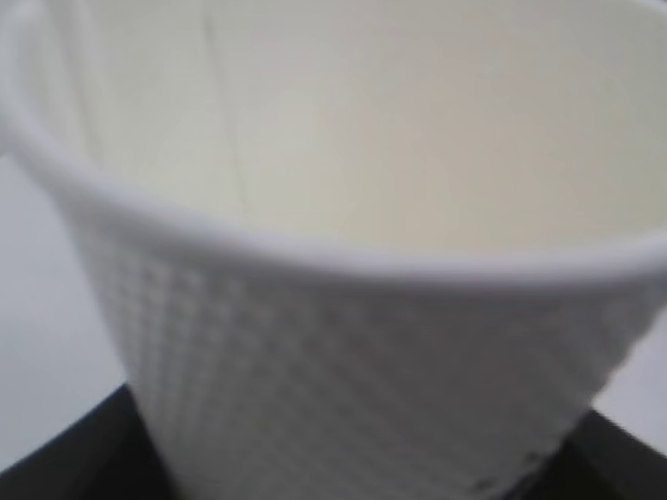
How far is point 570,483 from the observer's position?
0.276ft

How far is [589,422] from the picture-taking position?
0.300 ft

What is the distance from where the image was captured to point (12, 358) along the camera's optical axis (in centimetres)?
32.5

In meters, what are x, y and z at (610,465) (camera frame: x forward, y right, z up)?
(0.078, 0.036, -0.028)

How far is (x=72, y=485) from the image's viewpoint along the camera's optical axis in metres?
0.074

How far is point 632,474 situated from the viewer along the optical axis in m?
0.076

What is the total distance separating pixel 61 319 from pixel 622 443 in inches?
13.11

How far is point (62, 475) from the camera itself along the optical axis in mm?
76

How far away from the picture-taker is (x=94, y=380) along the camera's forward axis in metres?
0.312

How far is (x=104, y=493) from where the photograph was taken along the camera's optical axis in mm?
79

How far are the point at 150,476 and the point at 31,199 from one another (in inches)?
16.75

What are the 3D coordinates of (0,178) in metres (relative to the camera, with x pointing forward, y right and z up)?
(0.487, -0.274, 0.059)

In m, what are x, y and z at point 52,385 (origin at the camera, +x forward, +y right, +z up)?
(0.310, -0.147, -0.071)

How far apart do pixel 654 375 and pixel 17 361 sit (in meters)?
0.342

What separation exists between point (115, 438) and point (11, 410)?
0.830ft

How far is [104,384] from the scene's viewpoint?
310mm
